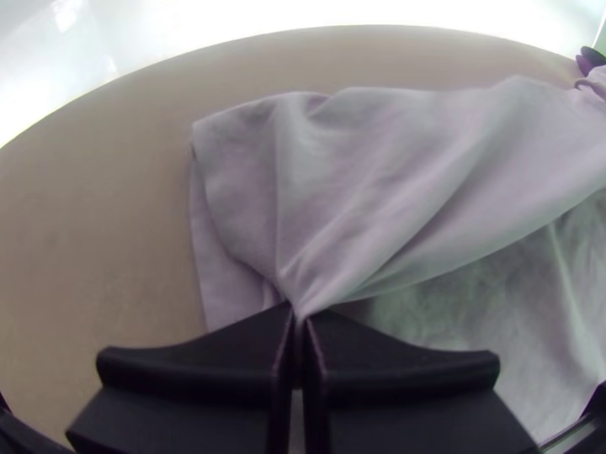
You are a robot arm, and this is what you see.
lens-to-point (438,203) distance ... 12.3 cm
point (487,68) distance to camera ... 23.5 cm
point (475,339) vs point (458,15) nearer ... point (475,339)
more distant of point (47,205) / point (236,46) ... point (236,46)
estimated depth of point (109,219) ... 14.5 cm
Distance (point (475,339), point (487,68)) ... 28.5 cm
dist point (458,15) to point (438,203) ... 47.3 cm
